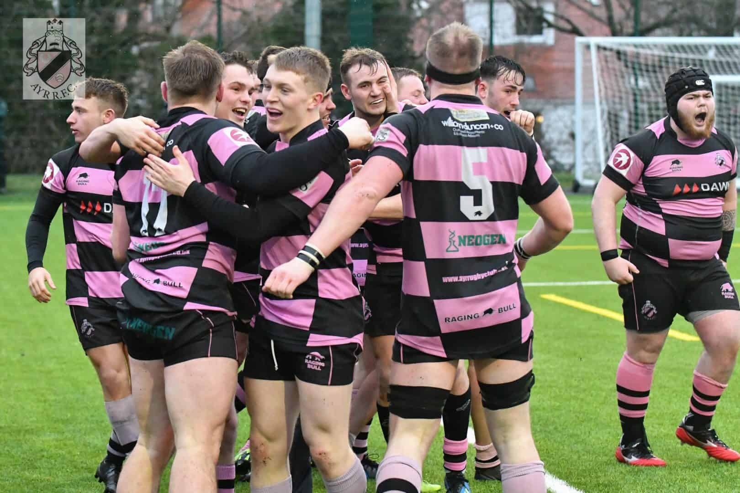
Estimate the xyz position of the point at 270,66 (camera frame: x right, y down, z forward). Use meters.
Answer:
(-0.40, -0.72, 7.75)

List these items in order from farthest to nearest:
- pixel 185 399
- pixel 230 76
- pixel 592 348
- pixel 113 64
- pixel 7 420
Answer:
pixel 113 64, pixel 592 348, pixel 7 420, pixel 230 76, pixel 185 399

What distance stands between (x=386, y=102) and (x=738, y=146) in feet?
119

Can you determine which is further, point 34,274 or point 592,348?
point 592,348

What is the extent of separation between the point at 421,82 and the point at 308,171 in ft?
15.3

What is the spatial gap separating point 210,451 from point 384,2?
38.4 meters

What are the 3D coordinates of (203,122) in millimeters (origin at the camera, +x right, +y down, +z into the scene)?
(-631, -469, 7334)

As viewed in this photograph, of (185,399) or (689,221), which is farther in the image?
(689,221)

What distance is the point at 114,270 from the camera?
10171 mm

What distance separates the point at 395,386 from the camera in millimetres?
7226

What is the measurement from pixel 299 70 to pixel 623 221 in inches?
163

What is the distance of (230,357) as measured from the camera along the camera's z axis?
7.26 m

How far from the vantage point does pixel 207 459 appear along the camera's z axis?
7.03m

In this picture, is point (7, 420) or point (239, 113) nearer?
point (239, 113)

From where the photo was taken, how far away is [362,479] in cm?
768

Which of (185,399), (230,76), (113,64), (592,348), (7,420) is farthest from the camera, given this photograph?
(113,64)

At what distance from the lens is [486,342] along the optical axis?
721 centimetres

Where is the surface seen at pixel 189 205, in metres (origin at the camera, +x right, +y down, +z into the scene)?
(-0.67, -0.15, 7.20)

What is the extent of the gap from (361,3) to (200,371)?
38.0m

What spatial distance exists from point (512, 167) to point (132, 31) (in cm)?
3817

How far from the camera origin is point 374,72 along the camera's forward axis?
9.73 meters

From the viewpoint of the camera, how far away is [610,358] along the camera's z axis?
1622 centimetres

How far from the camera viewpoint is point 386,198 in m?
9.07
